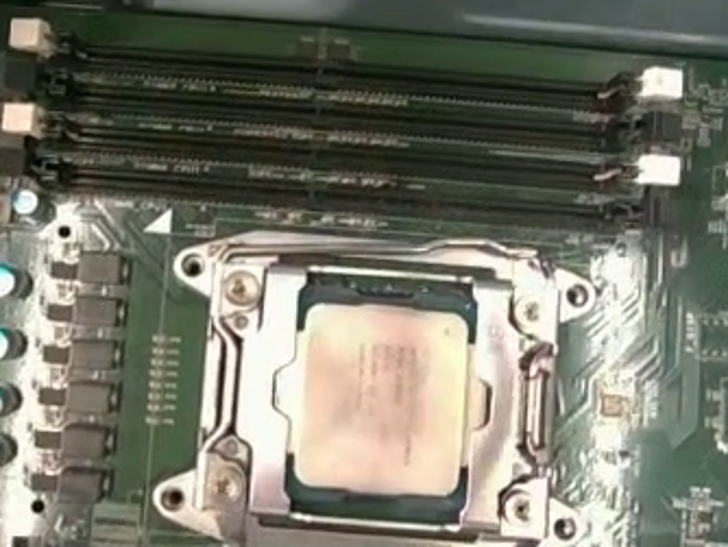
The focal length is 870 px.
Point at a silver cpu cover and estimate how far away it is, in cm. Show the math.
Position in the image: (380, 393)
Edges: (205, 387), (555, 407)
Size in pixels = √((555 - 205)² + (407 - 387)²) = 351 px
Real size ≈ 8.3 cm
Depth = focal length × real size / size in pixels = 870 × 8.3 / 351 = 20.6 cm
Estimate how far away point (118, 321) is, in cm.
20.6
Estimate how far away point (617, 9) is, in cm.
19.9
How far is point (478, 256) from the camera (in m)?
0.21
